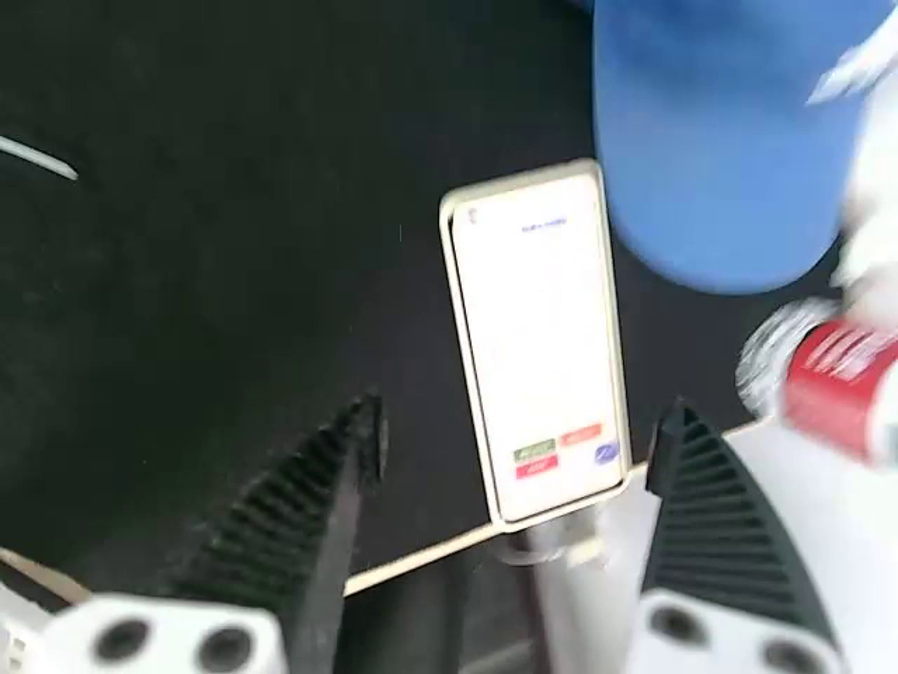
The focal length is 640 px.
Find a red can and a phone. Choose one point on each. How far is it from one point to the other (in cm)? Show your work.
Red can: pixel (835, 386), depth ≈ 29.1 cm
Phone: pixel (540, 337), depth ≈ 30.5 cm
Gap across the image ≈ 13.3 cm
Depth gap = 30.5 − 29.1 = 1.4 cm
Distance = √(gap across the image² + depth gap²) = √(13.3² + 1.4²) = 13.4 cm
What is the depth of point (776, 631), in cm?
7.4
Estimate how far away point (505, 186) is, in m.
0.285
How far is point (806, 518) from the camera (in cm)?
48.4
